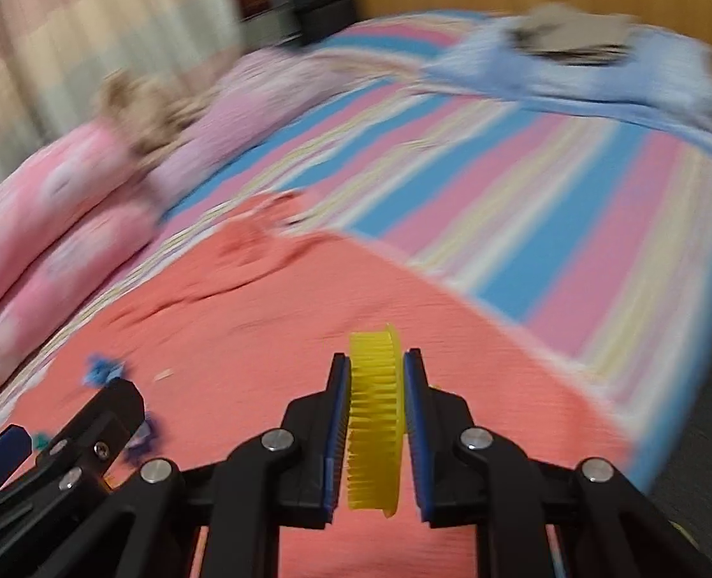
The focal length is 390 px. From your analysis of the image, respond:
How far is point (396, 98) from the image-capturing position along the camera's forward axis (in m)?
0.880

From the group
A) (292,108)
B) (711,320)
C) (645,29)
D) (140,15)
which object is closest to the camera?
(711,320)

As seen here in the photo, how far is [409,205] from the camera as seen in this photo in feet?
1.821

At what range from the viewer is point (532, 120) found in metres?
0.646

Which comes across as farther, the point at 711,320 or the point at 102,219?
the point at 102,219

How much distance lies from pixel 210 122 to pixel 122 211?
0.321m

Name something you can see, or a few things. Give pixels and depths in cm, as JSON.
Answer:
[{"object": "blanket", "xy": [322, 329], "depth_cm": 44.1}, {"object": "blue scrap", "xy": [102, 370], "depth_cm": 46.9}]

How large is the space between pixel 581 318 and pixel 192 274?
21.22 inches

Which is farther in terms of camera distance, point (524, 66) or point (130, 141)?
point (130, 141)

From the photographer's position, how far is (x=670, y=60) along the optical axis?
0.460 metres

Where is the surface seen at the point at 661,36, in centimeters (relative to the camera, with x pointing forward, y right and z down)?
(51.1, 64.5, -53.7)

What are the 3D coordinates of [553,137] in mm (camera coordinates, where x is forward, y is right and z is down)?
(577, 337, -259)

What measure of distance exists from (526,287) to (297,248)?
319 millimetres

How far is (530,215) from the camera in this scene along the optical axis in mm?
452

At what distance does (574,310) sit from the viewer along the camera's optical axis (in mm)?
339

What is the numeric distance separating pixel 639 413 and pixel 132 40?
1.710 meters

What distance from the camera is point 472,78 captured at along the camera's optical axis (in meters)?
0.769

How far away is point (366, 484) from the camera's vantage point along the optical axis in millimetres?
114
